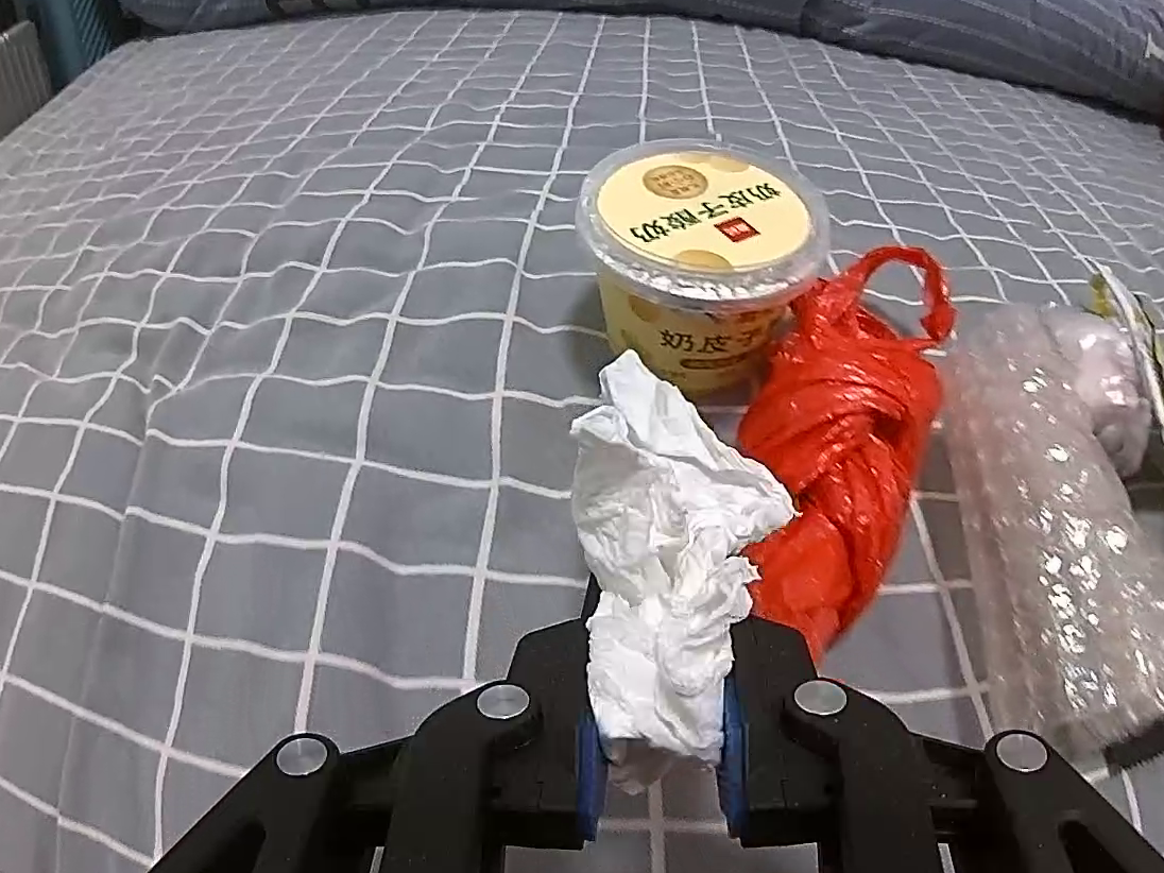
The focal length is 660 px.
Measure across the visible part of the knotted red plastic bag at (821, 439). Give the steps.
Physical size ≈ 5.7 cm
Endpoints: (742, 415), (918, 470)
Size in the image = √((918 - 742)² + (470 - 415)²) = 184 px
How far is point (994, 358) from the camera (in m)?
0.191
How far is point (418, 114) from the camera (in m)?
0.410
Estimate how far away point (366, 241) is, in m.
0.285
